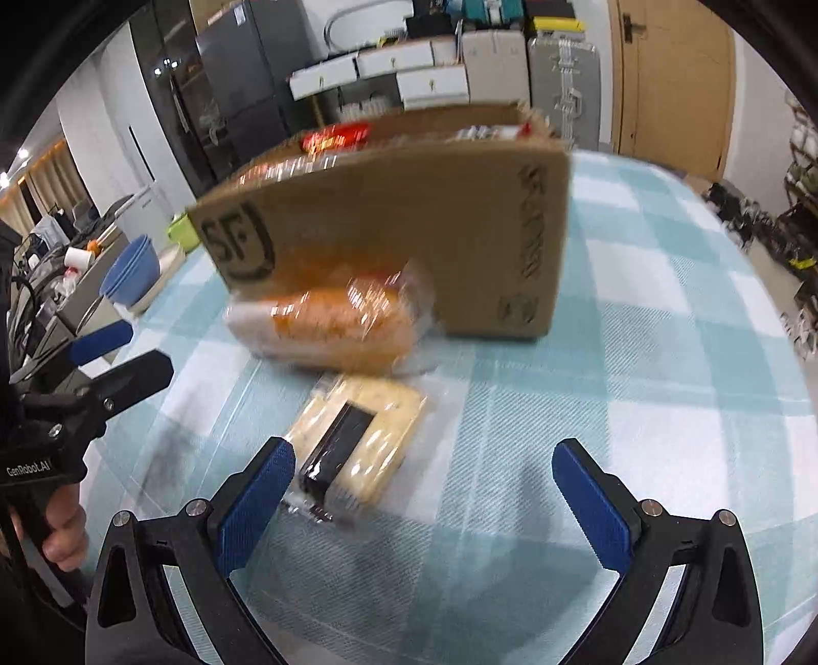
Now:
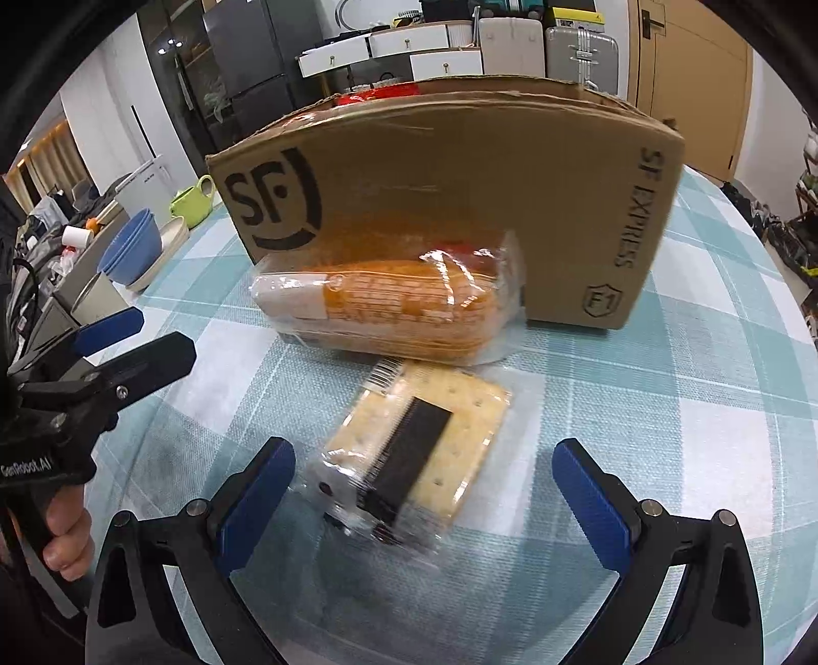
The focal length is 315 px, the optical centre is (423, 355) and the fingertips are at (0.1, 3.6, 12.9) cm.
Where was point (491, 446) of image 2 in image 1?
[406, 443]
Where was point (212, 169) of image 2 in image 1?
[190, 214]
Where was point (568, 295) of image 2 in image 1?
[484, 307]
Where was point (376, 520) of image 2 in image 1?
[315, 502]
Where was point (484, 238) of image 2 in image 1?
[396, 265]
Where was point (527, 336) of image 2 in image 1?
[453, 347]
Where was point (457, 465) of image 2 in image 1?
[374, 458]
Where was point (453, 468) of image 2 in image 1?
[371, 461]
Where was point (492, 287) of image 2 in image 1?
[397, 308]
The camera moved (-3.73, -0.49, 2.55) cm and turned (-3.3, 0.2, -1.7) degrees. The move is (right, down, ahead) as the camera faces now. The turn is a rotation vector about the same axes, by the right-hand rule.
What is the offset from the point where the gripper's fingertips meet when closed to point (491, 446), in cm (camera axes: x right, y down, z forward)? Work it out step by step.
In image 1: (406, 443)
Lens distortion: small
Without the rotation = (406, 443) rotated by (3.3, -0.2, 1.7) degrees = (403, 423)
Parallax in x = 403 − 491 = -88 px
Pixels from centre = 403 − 423 = -20 px
Depth = (focal length × move right − pixels from centre × move ahead) / parallax = (315 × (-3.73) − (-20) × 2.55) / (-88) = (-1174.95 − (-51)) / (-88) = -1123.95 / (-88) = 12.8 cm
Right of the camera ≈ 2.9 cm
Down from the camera ≈ 3.9 cm
Offset = (right, down, depth) − fingertips = (2.9, 3.9, 12.8) − (0.1, 3.6, 12.9) = (2.8, 0.3, -0.1) cm
Between the fingers? maybe
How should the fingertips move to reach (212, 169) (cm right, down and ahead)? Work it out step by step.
In image 1: (190, 214)
Lens distortion: too large to triangulate
Depth by eye ≈ 11.3 cm
Right of the camera ≈ -10.9 cm
Down from the camera ≈ -9.6 cm
Offset = (right, down, depth) − fingertips = (-10.9, -9.6, 11.3) − (0.1, 3.6, 12.9) = (-11.0, -13.2, -1.6) cm
Between the fingers? no
